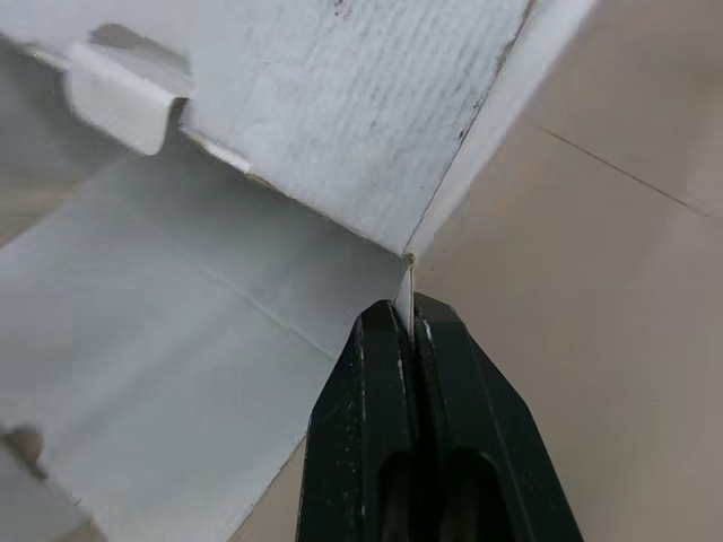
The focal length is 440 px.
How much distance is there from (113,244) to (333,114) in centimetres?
15.2

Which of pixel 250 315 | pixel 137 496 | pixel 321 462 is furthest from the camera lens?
pixel 250 315

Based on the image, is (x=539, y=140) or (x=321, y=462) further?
(x=539, y=140)

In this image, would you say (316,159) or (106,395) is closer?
(316,159)

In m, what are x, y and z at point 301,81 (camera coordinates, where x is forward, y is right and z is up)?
(0.073, -0.010, 0.032)

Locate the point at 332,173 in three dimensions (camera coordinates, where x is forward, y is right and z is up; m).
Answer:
(0.075, -0.005, 0.017)

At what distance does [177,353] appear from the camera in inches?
6.15

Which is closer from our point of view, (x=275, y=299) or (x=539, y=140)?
(x=275, y=299)

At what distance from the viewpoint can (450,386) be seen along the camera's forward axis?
63mm

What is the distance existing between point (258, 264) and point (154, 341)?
0.155ft

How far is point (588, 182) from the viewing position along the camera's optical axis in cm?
19.3

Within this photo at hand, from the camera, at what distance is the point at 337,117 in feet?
0.24

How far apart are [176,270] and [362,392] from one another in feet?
0.45

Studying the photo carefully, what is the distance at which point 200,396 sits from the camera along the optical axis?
0.15 meters

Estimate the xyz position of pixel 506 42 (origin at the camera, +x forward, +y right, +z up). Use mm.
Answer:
(64, 21, 34)

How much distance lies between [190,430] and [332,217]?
0.334 feet

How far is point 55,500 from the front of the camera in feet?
0.44

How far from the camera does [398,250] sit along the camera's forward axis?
0.254 ft

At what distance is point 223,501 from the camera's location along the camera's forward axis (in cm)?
13.1

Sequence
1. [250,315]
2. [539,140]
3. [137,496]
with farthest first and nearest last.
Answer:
[539,140], [250,315], [137,496]

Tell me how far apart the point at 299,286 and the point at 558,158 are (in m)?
0.13

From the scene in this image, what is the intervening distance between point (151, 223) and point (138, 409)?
0.269 ft

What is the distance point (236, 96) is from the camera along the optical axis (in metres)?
0.08
